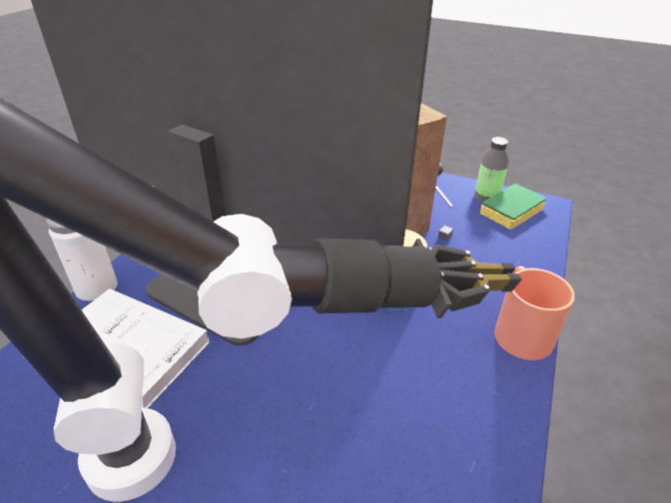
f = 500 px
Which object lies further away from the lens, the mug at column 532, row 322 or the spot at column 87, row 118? spot at column 87, row 118
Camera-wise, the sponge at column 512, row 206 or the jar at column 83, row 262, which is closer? jar
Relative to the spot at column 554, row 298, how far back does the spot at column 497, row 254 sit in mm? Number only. 179
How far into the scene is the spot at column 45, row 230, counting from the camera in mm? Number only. 2024
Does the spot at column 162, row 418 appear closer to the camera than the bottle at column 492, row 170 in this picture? yes
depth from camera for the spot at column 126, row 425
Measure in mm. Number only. 479
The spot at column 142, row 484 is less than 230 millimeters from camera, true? no
